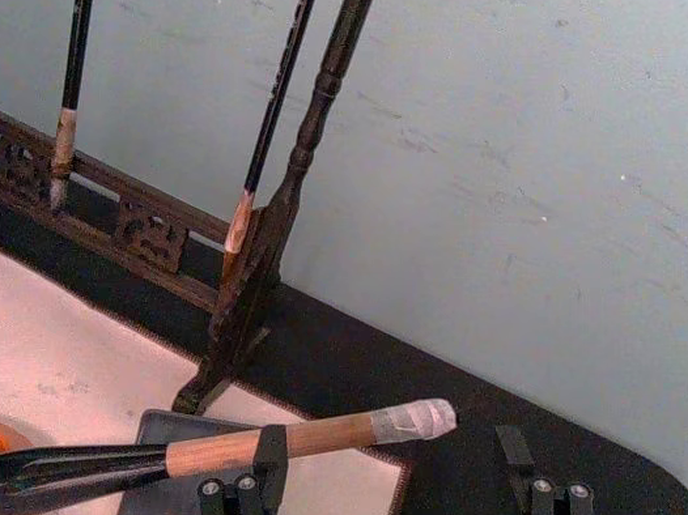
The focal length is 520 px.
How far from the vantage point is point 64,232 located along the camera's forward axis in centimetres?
34.1

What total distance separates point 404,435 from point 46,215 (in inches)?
10.85

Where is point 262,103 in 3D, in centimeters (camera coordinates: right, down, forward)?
(-7.0, -13.2, 45.2)

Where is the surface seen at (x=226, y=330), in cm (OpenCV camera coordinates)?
(-6.8, 4.3, 30.3)

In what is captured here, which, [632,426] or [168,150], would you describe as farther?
[168,150]

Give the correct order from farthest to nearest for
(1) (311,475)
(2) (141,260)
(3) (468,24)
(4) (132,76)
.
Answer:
(4) (132,76), (3) (468,24), (2) (141,260), (1) (311,475)

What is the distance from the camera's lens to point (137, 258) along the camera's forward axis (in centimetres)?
33.3

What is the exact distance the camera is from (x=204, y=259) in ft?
1.60

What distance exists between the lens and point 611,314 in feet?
1.35

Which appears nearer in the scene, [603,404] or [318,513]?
[318,513]

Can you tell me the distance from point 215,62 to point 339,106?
117 millimetres

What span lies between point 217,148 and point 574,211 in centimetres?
31.3

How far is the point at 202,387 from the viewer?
0.30 m

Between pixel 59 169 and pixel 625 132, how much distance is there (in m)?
0.38

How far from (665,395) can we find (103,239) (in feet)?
1.48

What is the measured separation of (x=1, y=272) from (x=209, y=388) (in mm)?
182

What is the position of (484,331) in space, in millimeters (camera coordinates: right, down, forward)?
(125, 66, 451)

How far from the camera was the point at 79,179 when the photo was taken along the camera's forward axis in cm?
53.9

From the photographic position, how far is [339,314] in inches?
18.67

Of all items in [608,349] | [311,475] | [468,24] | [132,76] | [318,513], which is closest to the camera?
[318,513]

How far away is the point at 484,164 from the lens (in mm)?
408

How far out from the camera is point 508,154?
40.0 cm

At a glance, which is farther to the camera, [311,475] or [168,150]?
[168,150]
